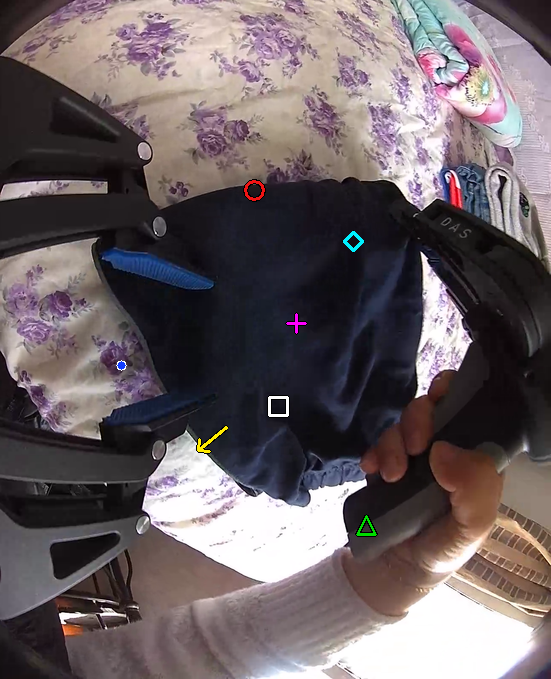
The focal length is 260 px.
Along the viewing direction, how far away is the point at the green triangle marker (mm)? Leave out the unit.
98
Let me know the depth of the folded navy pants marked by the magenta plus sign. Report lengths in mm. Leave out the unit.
158
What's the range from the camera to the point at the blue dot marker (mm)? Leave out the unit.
138
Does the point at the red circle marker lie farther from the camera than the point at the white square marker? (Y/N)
N
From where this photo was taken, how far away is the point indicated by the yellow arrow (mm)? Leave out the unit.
187
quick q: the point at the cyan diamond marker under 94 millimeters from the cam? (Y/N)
N
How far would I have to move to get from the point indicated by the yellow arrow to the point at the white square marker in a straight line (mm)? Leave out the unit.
78
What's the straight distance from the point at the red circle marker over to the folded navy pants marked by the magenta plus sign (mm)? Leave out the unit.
84
